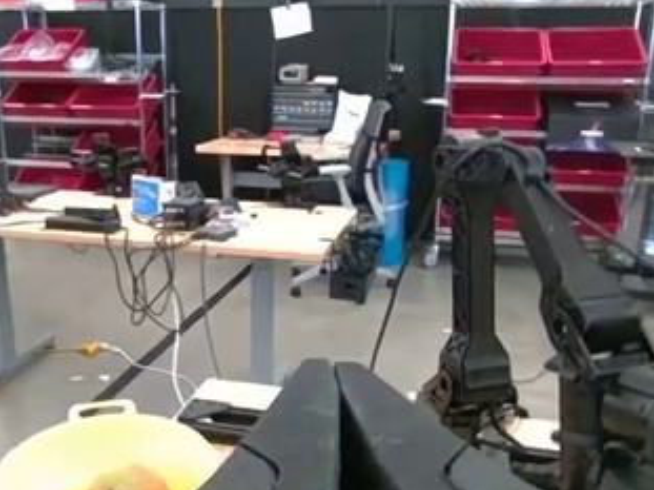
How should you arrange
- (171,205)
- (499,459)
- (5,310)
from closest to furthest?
(499,459) < (171,205) < (5,310)

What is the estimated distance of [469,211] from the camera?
2.629 feet

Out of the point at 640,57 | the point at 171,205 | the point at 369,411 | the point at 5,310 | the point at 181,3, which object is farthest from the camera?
the point at 181,3

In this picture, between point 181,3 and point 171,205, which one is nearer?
point 171,205

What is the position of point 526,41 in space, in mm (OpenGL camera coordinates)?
(1231, 1264, -4405)

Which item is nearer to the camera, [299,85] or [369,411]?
[369,411]

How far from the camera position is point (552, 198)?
71.4cm

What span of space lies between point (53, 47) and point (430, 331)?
3438mm

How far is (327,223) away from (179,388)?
99.3 centimetres

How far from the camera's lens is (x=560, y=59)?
4.365 m

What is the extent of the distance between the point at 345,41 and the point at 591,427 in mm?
4550

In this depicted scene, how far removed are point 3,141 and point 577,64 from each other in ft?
13.228

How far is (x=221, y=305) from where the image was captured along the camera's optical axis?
3.742m

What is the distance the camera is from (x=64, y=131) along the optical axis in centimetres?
498.6

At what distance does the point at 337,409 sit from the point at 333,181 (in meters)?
3.349

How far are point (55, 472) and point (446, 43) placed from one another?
4566mm

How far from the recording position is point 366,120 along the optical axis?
161.74 inches

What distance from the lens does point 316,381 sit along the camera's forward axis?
0.314 feet

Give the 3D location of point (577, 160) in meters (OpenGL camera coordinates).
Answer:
(1.554, 0.520, -4.420)

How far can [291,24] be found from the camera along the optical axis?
4970mm

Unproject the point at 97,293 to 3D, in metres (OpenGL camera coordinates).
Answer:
(-1.347, -0.284, -3.891)

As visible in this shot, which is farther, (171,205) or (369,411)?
(171,205)

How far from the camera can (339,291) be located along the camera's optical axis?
2321mm
